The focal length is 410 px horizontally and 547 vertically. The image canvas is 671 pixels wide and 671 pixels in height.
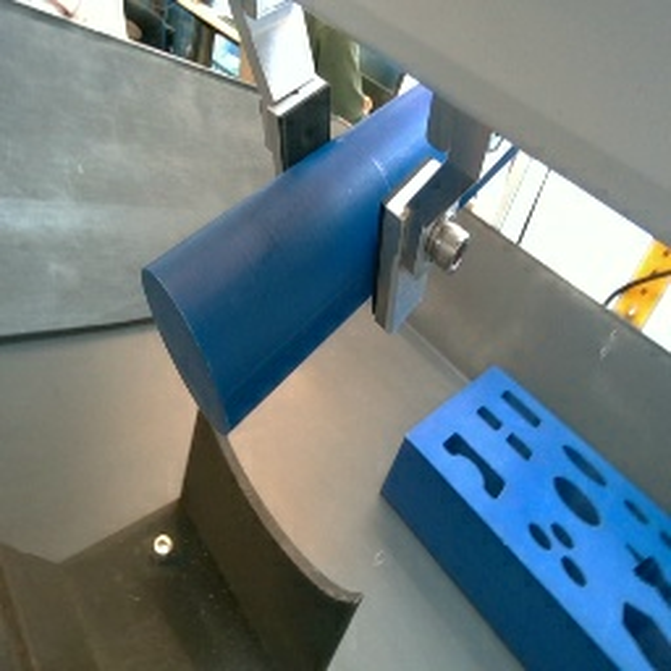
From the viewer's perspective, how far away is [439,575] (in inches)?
12.24

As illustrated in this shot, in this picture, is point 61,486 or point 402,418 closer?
point 61,486

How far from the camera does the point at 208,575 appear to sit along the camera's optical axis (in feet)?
0.77

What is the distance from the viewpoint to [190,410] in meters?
0.32

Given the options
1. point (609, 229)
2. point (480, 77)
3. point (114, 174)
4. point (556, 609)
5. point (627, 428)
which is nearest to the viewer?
point (480, 77)

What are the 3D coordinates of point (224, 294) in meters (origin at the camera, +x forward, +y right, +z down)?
(0.107, -0.027, -0.008)

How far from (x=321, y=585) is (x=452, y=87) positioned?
169 millimetres

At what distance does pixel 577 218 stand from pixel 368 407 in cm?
131.5

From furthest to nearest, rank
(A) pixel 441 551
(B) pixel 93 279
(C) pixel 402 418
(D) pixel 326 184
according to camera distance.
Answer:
1. (C) pixel 402 418
2. (B) pixel 93 279
3. (A) pixel 441 551
4. (D) pixel 326 184

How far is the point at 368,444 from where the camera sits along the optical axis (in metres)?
0.38

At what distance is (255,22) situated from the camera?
130 millimetres

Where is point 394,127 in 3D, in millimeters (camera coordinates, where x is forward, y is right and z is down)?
(146, 24, -56)

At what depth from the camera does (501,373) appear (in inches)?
19.22

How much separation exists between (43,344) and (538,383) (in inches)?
20.87

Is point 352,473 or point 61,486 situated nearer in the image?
point 61,486

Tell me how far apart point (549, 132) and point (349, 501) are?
29.0cm

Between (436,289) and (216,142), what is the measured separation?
33.2 centimetres

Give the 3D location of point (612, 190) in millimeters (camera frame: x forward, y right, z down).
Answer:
(62, 44, -17)

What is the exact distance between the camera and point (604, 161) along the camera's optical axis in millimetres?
61

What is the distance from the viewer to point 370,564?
11.51 inches

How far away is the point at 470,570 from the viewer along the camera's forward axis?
302 millimetres

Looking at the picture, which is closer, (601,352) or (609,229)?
(601,352)

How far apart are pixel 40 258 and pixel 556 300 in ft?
1.79
